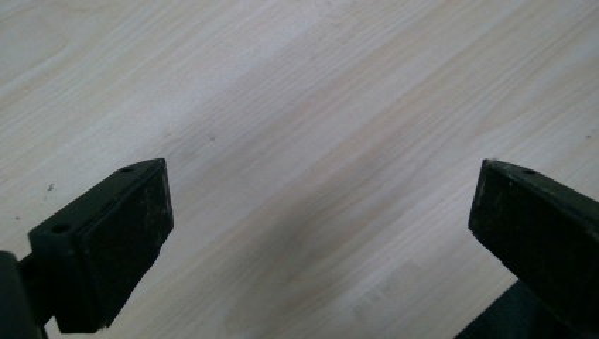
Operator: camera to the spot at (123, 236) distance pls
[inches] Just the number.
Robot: 2.7
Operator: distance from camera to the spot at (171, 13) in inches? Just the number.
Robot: 6.2
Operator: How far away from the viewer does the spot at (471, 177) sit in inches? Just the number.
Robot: 6.1
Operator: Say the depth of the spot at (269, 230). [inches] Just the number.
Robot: 5.8
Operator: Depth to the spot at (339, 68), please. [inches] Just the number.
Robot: 6.3
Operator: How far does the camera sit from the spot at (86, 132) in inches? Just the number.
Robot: 5.8
